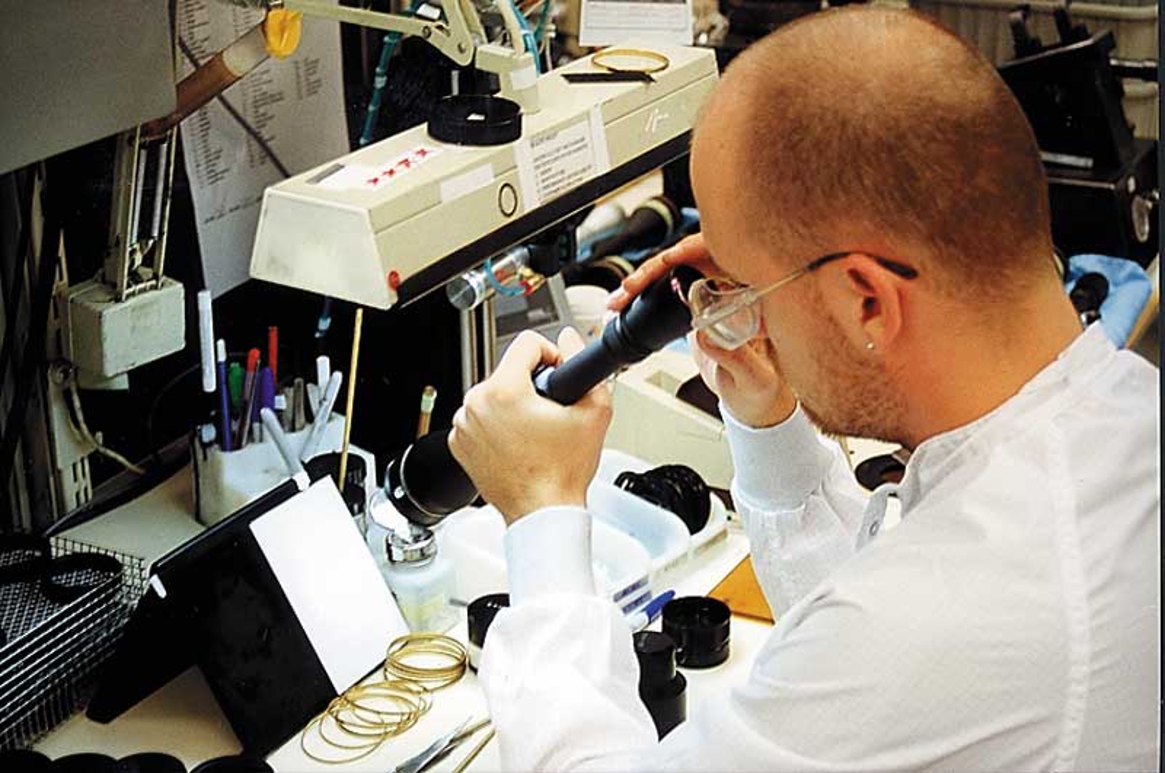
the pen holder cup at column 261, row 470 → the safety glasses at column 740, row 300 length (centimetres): 52.5
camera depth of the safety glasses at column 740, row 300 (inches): 58.5
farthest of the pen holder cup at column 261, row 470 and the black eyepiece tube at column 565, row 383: pen holder cup
